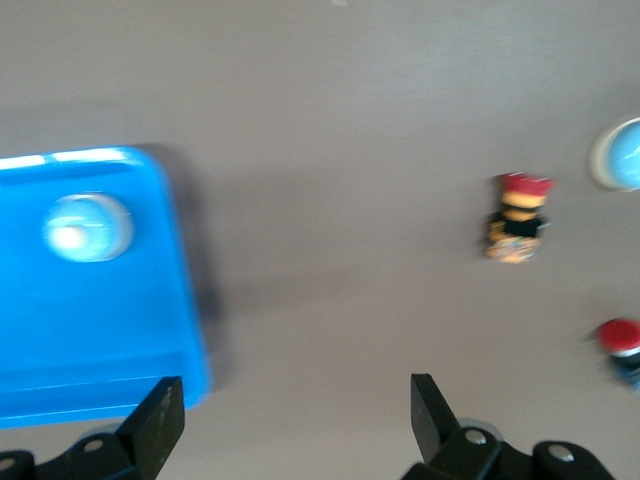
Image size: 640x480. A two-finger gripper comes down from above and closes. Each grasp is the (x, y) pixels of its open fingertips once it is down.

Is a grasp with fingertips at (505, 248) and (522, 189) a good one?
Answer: No

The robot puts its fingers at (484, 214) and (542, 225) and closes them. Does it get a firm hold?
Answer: Yes

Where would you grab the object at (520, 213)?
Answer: [[486, 203], [549, 213]]

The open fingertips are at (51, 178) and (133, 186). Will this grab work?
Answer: No

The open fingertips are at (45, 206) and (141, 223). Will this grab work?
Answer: Yes

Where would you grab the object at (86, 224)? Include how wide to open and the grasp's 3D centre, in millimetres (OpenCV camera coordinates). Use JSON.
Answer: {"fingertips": [[70, 182], [119, 267]], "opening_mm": 86, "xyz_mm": [-207, -14, 350]}

